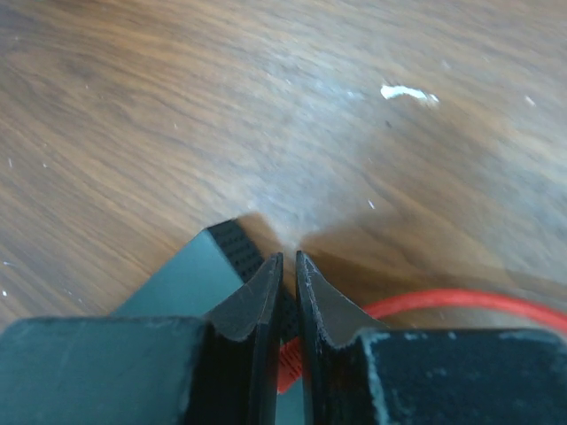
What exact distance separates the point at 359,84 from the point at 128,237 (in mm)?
151

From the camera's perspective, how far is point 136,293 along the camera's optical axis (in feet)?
0.558

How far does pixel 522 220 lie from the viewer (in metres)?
0.123

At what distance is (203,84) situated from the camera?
16.5 cm

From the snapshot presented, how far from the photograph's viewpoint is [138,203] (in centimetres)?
19.3

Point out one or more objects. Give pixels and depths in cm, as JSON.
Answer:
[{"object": "red plug", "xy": [291, 359], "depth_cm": 14.0}]

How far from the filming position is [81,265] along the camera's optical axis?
22.3 centimetres

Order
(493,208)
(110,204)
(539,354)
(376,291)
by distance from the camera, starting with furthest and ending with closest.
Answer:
1. (110,204)
2. (376,291)
3. (493,208)
4. (539,354)

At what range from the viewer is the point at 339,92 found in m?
0.141

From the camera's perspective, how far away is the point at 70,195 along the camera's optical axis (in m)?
0.215

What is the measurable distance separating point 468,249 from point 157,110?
0.158 m

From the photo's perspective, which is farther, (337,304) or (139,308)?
(139,308)

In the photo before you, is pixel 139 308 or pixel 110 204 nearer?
pixel 139 308

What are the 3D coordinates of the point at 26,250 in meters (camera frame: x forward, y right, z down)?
(0.243, -0.187, 0.023)

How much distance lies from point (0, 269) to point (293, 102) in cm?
26.2

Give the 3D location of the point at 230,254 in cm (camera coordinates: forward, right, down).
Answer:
(14.9, -2.6, 1.6)

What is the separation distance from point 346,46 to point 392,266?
0.091 metres

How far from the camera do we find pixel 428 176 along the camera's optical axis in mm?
133
